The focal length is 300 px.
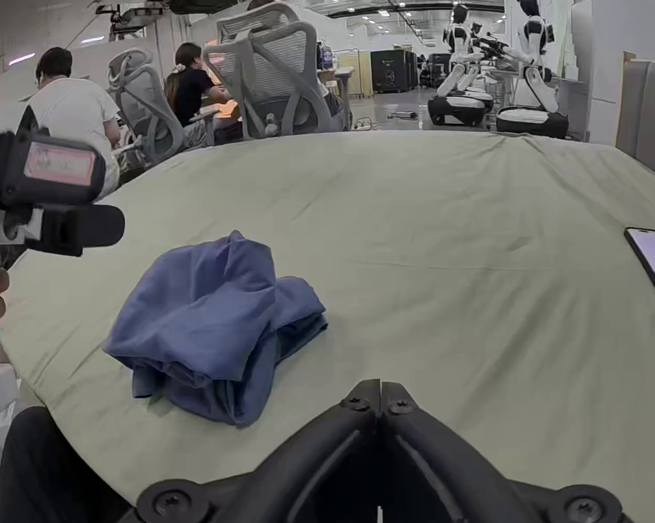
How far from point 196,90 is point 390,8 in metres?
6.353

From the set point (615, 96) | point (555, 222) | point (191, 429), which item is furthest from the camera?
point (615, 96)

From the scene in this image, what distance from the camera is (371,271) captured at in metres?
0.345

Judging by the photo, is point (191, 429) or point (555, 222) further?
point (555, 222)

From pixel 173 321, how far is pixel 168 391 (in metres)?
0.085

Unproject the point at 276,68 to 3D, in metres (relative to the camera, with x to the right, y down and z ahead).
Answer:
(-0.237, -0.767, 1.039)

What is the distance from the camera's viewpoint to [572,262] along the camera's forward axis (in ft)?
0.926

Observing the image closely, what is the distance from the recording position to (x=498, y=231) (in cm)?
36.4

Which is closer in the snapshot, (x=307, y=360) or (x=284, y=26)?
(x=307, y=360)

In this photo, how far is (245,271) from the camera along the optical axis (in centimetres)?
22.4

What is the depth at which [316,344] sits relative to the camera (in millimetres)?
270

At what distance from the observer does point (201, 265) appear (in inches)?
9.11

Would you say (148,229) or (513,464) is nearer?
(513,464)

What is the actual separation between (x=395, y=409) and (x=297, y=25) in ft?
4.011

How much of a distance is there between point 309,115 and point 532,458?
1392mm

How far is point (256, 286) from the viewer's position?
0.726ft

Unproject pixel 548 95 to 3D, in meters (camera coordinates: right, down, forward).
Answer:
(1.959, -1.566, 1.923)

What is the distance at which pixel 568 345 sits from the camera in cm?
20.0

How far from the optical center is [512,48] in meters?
1.758

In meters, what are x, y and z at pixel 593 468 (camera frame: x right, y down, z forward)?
(0.171, 0.149, 0.112)

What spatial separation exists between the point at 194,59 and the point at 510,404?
2.153 metres

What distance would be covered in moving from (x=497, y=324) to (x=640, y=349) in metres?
0.156

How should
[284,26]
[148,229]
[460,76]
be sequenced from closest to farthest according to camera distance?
[148,229] → [284,26] → [460,76]
